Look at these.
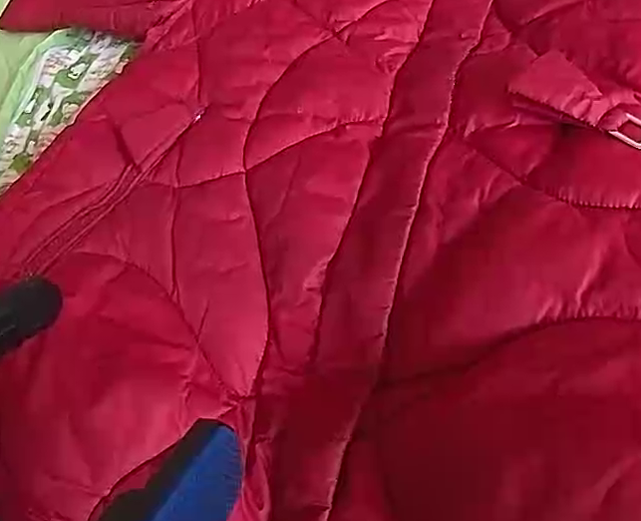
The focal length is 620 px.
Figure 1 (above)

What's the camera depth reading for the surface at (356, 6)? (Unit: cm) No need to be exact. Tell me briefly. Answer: 38 centimeters, roughly.
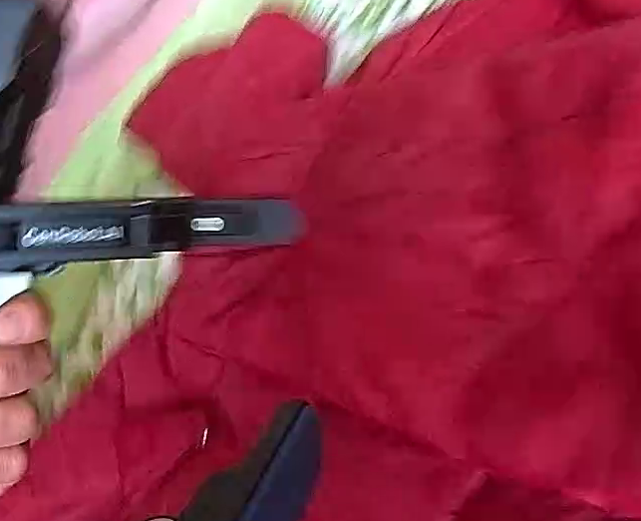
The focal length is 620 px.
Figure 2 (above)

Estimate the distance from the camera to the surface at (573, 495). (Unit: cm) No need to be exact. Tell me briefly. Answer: Maybe 15 centimeters.
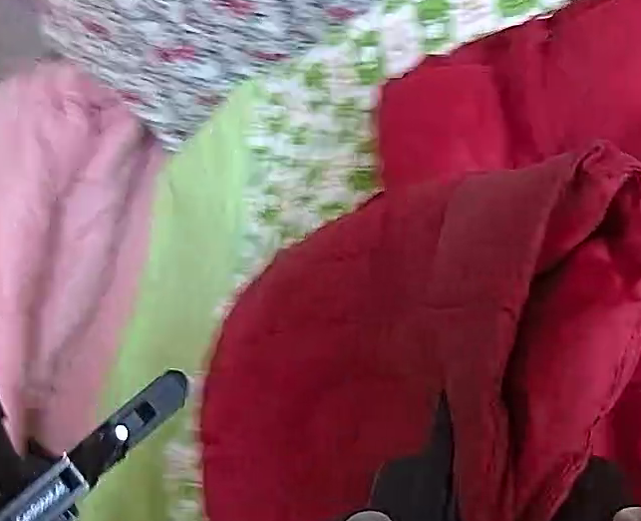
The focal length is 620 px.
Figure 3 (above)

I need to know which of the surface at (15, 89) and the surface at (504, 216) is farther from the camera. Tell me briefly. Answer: I think the surface at (15, 89).
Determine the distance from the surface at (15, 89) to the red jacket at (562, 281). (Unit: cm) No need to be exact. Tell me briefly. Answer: ~97 centimeters
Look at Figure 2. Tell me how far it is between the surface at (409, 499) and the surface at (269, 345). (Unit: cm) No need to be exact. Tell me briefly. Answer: That's roughly 10 centimeters.
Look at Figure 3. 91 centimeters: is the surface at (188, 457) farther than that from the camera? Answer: no
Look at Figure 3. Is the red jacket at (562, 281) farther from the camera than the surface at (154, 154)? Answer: no
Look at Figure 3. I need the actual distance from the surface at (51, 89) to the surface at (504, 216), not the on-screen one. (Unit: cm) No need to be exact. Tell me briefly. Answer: Approximately 88 centimeters.
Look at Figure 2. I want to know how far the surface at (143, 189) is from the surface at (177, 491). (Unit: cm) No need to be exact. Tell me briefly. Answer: They're about 34 centimeters apart.
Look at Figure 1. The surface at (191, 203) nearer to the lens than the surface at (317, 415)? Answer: no
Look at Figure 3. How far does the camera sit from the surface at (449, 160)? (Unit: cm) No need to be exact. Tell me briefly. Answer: Estimated at 34 centimeters.
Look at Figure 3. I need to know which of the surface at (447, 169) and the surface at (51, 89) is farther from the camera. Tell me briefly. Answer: The surface at (51, 89) is more distant.
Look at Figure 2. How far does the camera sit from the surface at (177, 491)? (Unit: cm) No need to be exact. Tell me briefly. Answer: 25 centimeters or so.
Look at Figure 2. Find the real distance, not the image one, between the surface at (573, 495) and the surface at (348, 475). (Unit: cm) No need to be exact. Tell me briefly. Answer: That's roughly 8 centimeters.
